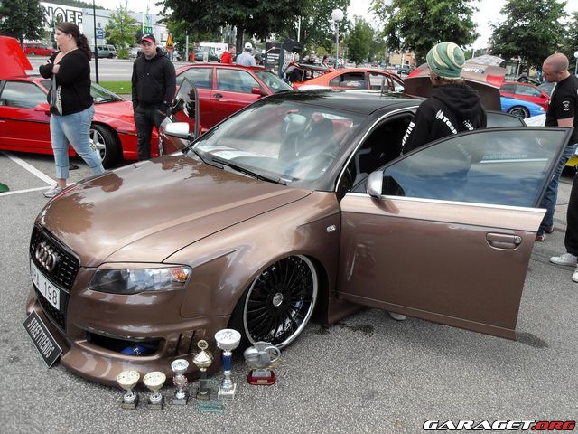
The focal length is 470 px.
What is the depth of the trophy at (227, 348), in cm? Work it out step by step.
Edges: (227, 329), (227, 398)
Actual size ≈ 33.2 cm
Size in the image = 398 - 329 = 69 px
Distance = focal length * actual size / size in the image = 470 * 33.2 / 69 = 226.1 cm
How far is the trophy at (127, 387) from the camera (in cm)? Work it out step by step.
Edges: (129, 369), (126, 408)
Actual size ≈ 18.2 cm
Size in the image = sqrt((129 - 126)^2 + (408 - 369)^2) = 39 px
Distance = focal length * actual size / size in the image = 470 * 18.2 / 39 = 219.3 cm
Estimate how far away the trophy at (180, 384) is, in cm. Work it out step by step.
Edges: (179, 358), (179, 404)
Actual size ≈ 22.0 cm
Size in the image = 404 - 358 = 46 px
Distance = focal length * actual size / size in the image = 470 * 22.0 / 46 = 224.8 cm
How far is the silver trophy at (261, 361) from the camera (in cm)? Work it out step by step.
Edges: (261, 341), (261, 385)
Actual size ≈ 22.3 cm
Size in the image = 385 - 341 = 44 px
Distance = focal length * actual size / size in the image = 470 * 22.3 / 44 = 238.2 cm
